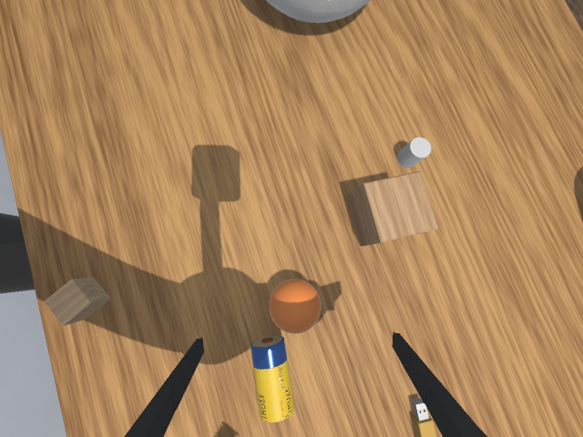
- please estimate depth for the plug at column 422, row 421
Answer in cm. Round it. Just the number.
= 20
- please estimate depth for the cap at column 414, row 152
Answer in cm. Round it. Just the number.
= 22
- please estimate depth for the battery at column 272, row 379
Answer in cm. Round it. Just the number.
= 18
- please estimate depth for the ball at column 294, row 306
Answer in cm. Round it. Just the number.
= 18
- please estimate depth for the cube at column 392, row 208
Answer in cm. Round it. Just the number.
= 19
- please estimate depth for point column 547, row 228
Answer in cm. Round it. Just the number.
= 24
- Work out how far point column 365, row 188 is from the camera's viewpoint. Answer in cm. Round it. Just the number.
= 19
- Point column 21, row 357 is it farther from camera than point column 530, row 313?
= yep
